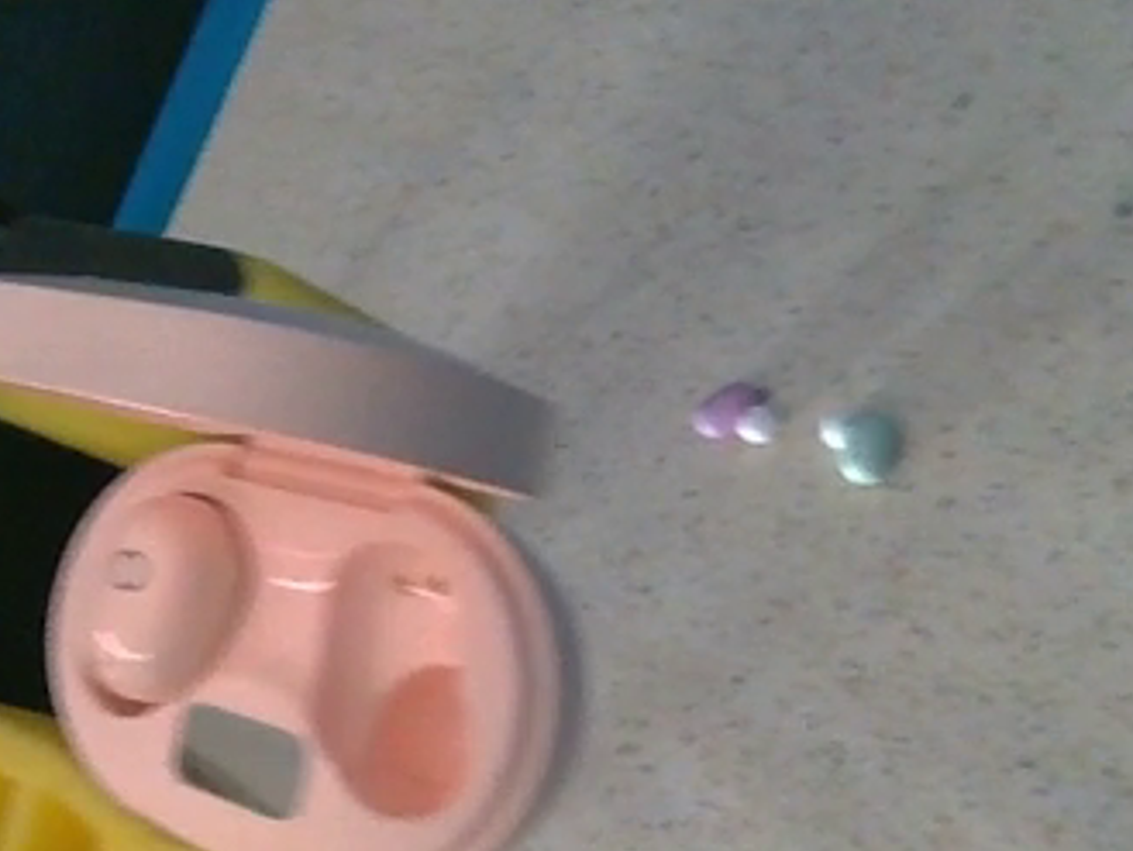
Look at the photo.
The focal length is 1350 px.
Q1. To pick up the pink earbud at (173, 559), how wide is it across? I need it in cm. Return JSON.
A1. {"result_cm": 1.4}

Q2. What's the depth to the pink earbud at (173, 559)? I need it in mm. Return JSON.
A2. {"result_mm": 132}

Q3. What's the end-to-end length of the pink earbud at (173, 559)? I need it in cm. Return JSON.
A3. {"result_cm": 2.1}

